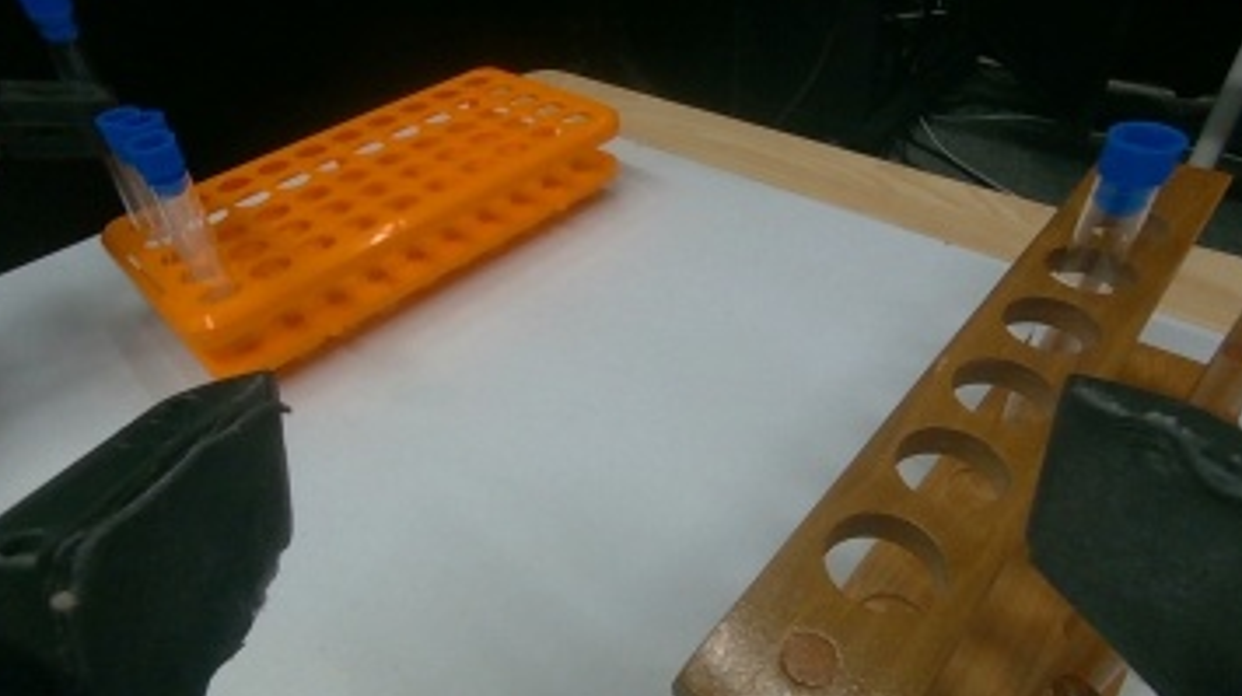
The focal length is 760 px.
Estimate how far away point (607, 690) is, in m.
0.219
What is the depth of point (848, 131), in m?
1.552
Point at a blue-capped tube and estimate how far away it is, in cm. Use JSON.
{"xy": [155, 155], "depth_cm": 26.2}
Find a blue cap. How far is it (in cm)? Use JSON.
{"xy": [54, 19], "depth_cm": 28.1}
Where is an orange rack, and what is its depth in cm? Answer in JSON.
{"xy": [407, 194], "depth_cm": 36.1}
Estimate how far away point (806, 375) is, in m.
0.308
